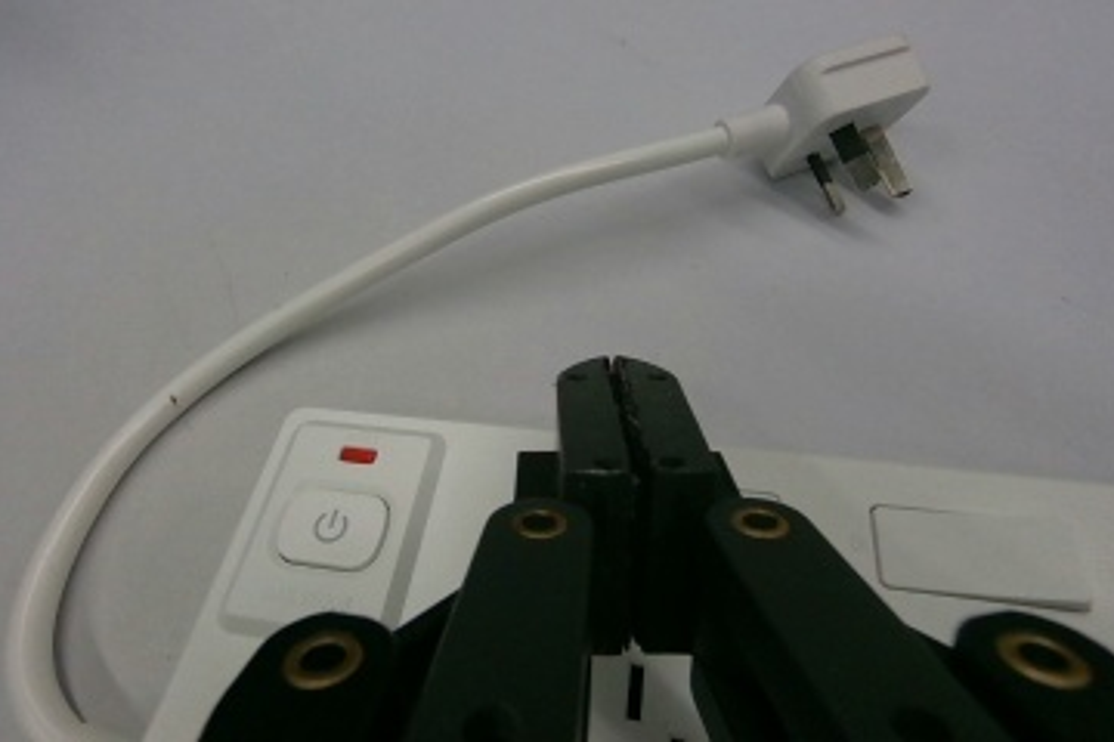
Would the power button make it through a 0.03 m-wide passage?
Yes
Estimate the true distance between the power strip at column 379, row 493 and the power button at column 332, row 520.
~0.009 m
What's the camera's distance to the plug?
~0.163 m
distance camera the power strip at column 379, row 493
~0.114 m
